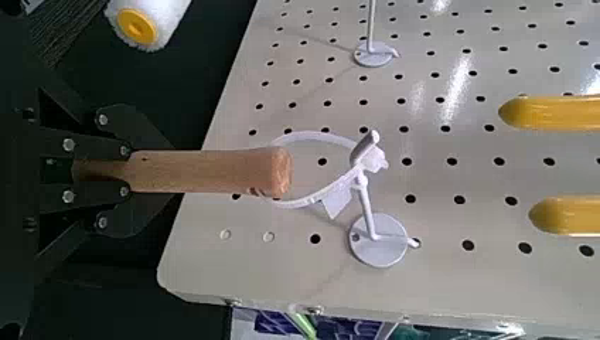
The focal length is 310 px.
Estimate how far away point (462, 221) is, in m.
0.179
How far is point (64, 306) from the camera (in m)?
0.219
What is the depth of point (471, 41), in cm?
26.6
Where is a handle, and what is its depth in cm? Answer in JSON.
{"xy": [251, 172], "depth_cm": 10.3}
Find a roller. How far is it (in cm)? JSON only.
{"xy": [145, 19], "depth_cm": 21.4}
